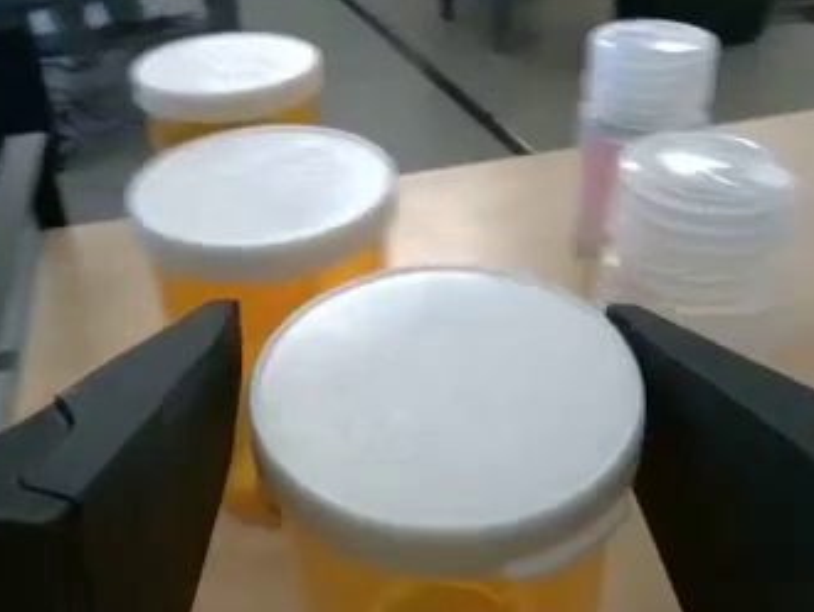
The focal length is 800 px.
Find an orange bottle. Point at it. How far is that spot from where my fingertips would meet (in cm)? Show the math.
Where the fingertips would meet: at (439, 344), depth ≈ 11.0 cm
Orange bottle: at (440, 457), depth ≈ 8.2 cm
Forward = object depth − fingertip depth = 8.2 − 11.0 = -2.8 cm
Right of the fingertips ≈ -0.2 cm
Down from the fingertips ≈ 0.7 cm
Total distance = √(forward² + right² + down²) = √((-2.8)² + (-0.2)² + 0.7²) = 2.9 cm
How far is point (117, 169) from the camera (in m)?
2.591
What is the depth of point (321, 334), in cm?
9.8
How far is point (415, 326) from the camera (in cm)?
9.9
